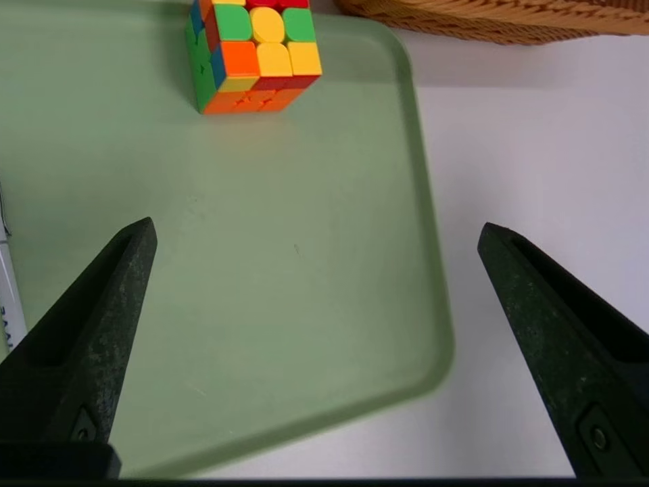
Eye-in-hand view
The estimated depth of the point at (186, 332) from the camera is 24 cm.
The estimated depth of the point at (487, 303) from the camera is 36 cm.
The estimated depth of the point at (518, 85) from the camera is 40 cm.
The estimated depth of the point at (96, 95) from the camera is 23 cm.
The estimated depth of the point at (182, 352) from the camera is 24 cm.
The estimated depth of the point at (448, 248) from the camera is 34 cm.
